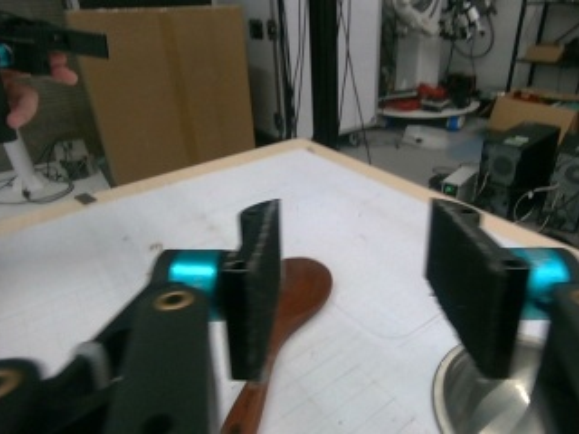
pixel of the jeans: not visible
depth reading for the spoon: 0.38 m
